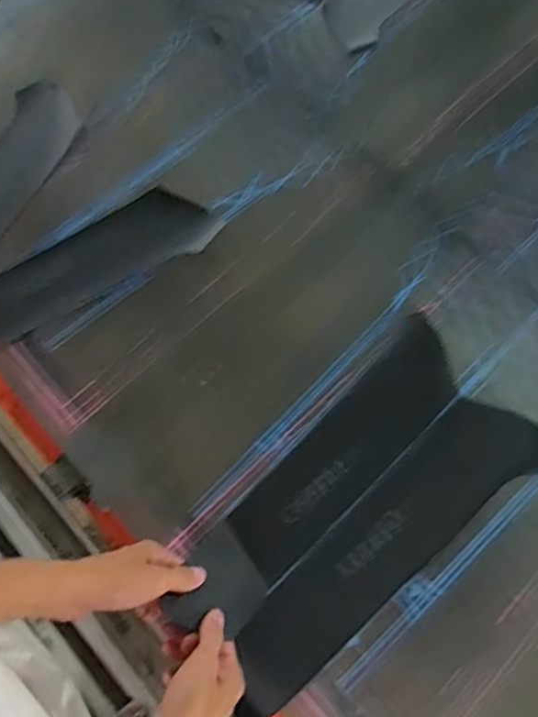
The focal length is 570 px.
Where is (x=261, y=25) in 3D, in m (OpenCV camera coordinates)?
(-0.012, -0.513, 0.851)

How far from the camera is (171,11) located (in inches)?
33.63

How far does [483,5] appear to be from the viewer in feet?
2.959

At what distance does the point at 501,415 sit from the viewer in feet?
2.203

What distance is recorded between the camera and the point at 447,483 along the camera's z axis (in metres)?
0.644

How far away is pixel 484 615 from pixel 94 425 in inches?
18.36

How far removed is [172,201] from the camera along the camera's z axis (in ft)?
2.473

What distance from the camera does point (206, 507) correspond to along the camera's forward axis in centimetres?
63.9

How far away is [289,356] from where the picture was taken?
68.9cm

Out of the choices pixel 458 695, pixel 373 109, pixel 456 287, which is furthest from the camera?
pixel 373 109

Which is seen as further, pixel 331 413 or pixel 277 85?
pixel 277 85

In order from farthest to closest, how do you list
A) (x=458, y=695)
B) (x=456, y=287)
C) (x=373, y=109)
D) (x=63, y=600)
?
(x=373, y=109) → (x=456, y=287) → (x=458, y=695) → (x=63, y=600)

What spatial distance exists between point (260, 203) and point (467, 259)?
0.284 m

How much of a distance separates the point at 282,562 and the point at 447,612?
0.585 ft

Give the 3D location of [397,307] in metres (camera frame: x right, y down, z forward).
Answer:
(0.161, -0.065, 0.717)

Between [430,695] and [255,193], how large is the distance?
1.999 feet

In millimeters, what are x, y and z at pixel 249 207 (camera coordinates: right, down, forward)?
(-26, -201, 750)

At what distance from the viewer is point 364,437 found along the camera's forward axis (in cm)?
66.1

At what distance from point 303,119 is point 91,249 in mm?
351

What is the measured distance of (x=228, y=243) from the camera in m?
0.728

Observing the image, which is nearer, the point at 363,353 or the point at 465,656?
the point at 465,656

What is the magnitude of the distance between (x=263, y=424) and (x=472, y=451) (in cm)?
23.9

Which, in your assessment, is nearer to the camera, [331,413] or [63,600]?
[63,600]
